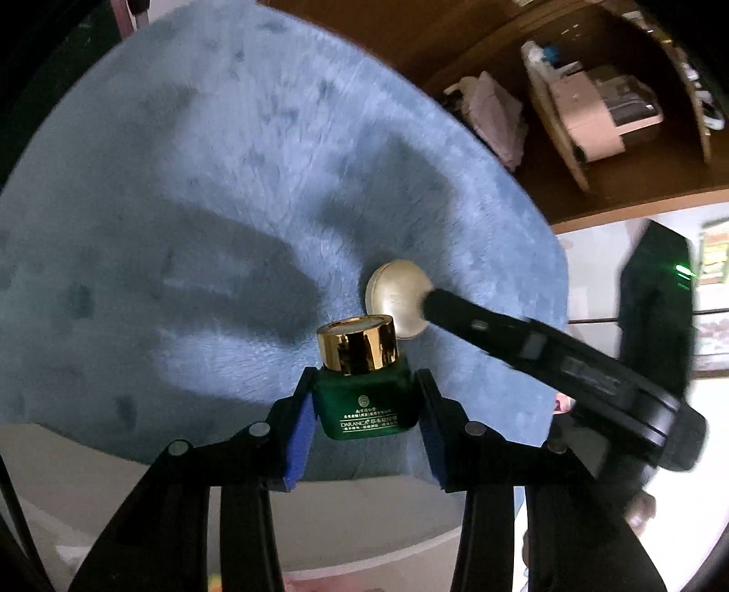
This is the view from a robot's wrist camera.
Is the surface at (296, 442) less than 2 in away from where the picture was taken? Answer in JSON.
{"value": false}
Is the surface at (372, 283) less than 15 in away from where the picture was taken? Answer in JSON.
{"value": true}
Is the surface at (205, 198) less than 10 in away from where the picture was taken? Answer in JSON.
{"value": true}
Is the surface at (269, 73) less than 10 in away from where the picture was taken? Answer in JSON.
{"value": true}
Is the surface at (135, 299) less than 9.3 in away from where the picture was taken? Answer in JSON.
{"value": true}
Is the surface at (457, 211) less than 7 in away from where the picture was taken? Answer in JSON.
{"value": false}
